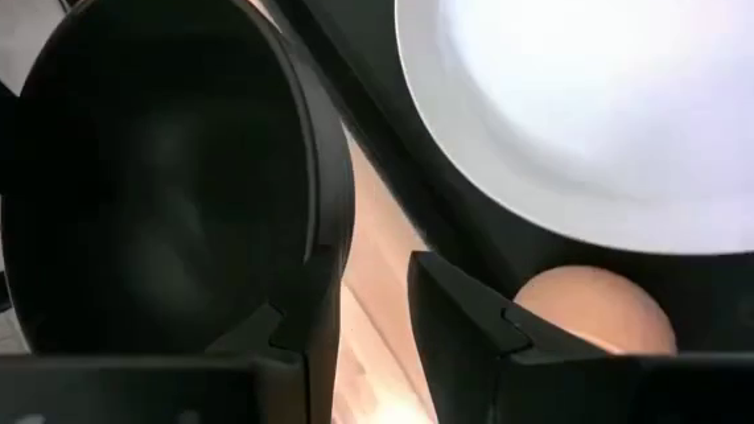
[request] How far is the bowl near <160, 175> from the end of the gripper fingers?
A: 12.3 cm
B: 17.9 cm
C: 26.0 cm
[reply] A: 12.3 cm
